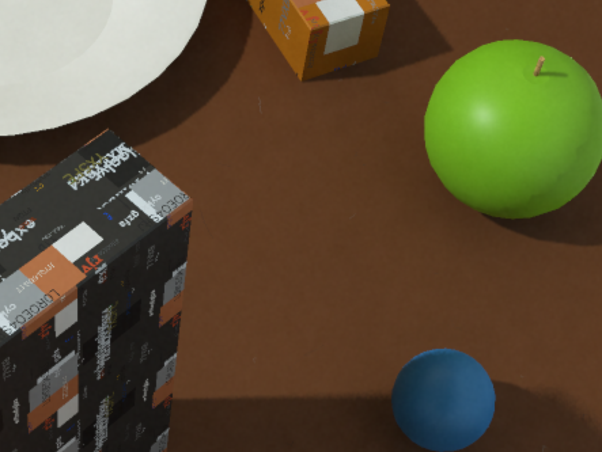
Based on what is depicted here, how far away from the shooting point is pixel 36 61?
0.708 meters

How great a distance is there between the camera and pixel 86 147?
0.457 meters

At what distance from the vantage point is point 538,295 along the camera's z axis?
669 mm

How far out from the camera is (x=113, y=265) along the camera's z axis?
1.432 ft

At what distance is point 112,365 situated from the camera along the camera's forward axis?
1.596ft

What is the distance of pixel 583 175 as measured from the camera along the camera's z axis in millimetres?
654

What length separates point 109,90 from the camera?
26.88 inches

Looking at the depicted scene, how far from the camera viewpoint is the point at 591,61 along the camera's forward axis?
0.760 meters
